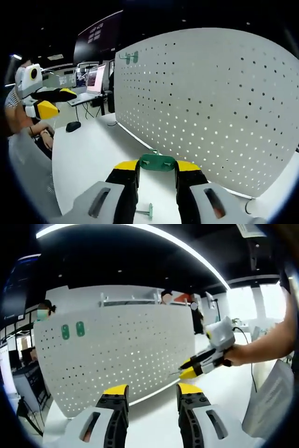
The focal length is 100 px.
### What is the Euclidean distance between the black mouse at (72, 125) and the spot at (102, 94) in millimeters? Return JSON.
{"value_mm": 362}

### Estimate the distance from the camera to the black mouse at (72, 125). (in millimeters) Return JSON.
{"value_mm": 377}

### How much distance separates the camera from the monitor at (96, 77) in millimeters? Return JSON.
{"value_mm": 678}

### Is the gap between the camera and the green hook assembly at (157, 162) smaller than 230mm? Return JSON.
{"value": true}

